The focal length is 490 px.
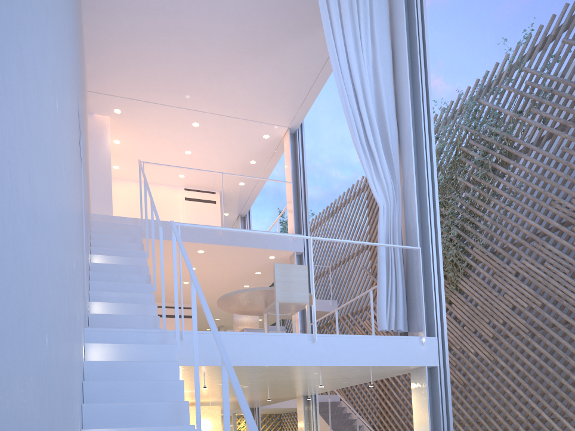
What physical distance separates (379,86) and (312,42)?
115cm

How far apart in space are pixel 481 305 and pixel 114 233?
326 cm

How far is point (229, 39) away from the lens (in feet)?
13.9

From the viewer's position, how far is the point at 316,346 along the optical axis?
244 cm

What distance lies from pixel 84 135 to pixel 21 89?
9.64 ft

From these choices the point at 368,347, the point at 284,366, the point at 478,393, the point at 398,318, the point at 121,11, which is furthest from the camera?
the point at 478,393

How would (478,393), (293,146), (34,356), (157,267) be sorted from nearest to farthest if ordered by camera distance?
(34,356), (478,393), (157,267), (293,146)

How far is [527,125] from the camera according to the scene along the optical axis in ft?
15.7

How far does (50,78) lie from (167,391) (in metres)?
1.09

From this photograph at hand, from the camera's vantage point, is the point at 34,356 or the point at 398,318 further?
the point at 398,318

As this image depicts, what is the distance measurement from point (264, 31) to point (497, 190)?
2352 millimetres

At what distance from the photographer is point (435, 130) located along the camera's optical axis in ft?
19.3

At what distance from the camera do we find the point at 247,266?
16.5 feet

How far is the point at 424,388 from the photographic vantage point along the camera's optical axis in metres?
2.58

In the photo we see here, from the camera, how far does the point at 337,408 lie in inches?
241

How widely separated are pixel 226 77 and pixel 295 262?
1.53m

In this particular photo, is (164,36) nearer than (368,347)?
No

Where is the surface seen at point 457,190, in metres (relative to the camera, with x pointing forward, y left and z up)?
(5.37, -1.70, 0.22)

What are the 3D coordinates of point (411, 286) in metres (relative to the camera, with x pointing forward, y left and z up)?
(2.87, -0.71, -0.38)

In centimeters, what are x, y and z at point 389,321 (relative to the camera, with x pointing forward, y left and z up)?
(280, -58, -57)

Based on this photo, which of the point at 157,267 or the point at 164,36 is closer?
the point at 164,36

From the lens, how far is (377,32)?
3.47m

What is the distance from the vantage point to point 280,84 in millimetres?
4700
